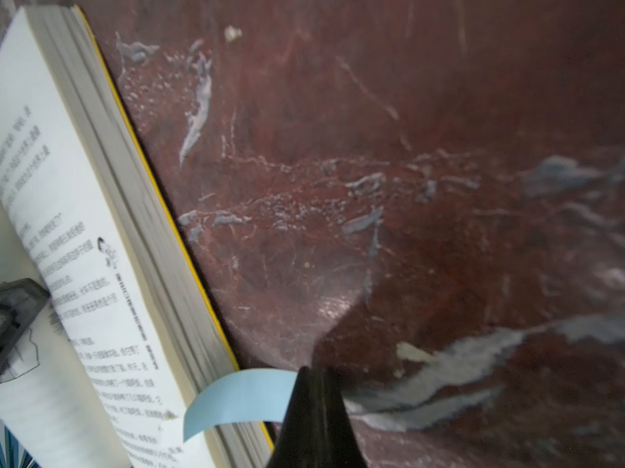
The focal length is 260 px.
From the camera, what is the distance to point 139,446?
16.9cm

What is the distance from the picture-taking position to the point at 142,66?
95 mm

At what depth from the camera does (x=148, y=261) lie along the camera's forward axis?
0.340ft

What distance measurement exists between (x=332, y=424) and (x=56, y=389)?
0.212 metres

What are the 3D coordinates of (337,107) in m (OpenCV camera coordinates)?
(0.006, -0.031, 0.067)

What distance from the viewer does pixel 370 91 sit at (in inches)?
2.47

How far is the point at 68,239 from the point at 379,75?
14.5cm

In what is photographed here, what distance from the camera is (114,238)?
0.101 metres

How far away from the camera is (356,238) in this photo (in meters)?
0.076

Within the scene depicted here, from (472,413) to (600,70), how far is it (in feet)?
0.263

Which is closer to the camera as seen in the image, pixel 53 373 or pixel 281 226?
pixel 281 226

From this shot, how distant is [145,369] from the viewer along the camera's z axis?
0.400ft

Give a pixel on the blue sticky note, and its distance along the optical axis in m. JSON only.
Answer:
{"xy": [237, 394], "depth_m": 0.108}

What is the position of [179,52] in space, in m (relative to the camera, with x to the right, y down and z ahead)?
(-0.044, -0.056, 0.086)

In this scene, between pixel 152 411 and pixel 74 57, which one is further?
pixel 152 411

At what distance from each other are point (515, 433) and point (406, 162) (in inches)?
2.91

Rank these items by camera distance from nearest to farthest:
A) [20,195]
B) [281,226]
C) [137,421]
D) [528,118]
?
[528,118] → [281,226] → [20,195] → [137,421]

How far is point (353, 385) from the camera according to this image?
93 millimetres
